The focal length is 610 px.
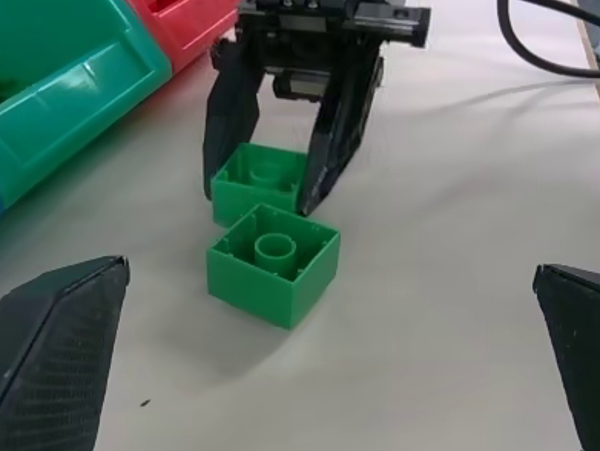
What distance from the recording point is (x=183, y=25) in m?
0.30

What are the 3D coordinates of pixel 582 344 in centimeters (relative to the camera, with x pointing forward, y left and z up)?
(8.8, -4.1, -1.7)

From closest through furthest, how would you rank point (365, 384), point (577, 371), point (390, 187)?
1. point (577, 371)
2. point (365, 384)
3. point (390, 187)

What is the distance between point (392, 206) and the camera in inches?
9.75

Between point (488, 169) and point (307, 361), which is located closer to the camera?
point (307, 361)

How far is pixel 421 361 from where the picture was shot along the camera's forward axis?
0.18m

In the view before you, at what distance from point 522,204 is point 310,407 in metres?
0.14

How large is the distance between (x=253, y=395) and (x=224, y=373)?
12 millimetres

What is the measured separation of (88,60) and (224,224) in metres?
0.09

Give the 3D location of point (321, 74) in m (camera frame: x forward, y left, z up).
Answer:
(0.262, -0.009, 0.065)

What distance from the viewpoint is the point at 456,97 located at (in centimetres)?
33.4

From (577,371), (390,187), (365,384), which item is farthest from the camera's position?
(390,187)

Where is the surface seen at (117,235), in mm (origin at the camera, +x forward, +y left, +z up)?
(225, 69, -4)

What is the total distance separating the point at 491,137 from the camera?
0.30 meters

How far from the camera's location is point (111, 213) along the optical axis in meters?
0.24

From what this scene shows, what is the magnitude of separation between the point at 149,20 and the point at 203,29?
4.2 cm

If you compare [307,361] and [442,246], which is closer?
[307,361]

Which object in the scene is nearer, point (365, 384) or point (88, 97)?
point (365, 384)

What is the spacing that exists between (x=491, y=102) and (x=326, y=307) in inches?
7.48

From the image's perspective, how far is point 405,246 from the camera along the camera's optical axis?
228 millimetres

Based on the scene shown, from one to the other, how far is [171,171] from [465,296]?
0.13 meters

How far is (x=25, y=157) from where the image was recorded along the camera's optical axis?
203mm

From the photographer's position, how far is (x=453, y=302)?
0.20 meters
